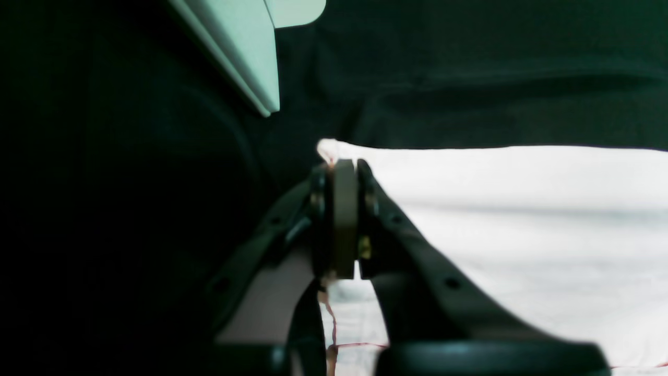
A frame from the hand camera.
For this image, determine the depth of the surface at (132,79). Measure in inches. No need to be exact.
It's about 7 inches away.

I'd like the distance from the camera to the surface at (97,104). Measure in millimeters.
Depth: 164 millimeters.

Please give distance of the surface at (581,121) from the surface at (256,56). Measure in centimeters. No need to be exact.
Best guess: 31 centimeters.

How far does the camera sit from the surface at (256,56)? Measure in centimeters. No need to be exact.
It's roughly 24 centimeters from the lens.

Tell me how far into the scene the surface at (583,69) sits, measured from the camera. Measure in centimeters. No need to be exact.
Estimated at 28 centimeters.

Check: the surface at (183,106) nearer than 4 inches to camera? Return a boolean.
False

